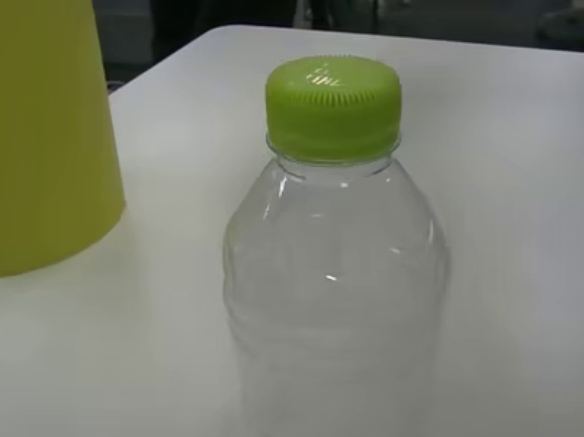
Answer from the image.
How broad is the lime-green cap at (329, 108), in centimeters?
approximately 3.0 centimeters
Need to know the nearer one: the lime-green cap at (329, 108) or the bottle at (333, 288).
the lime-green cap
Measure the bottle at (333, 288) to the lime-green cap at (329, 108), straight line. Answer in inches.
approximately 1.7 inches
